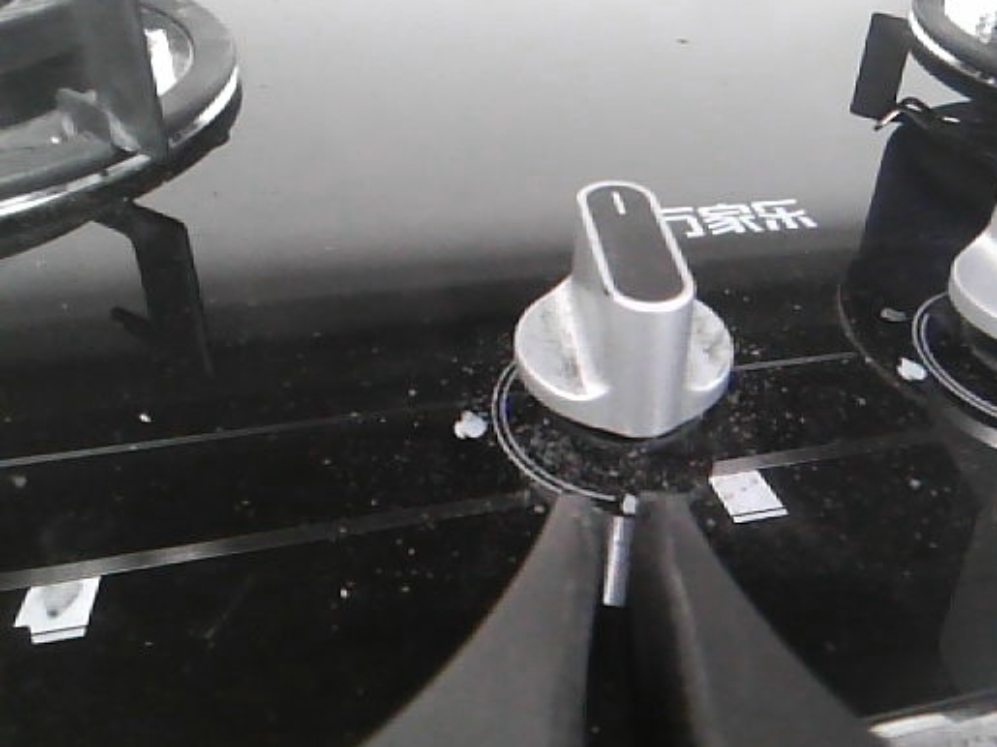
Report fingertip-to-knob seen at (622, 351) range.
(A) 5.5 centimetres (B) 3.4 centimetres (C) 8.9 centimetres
A

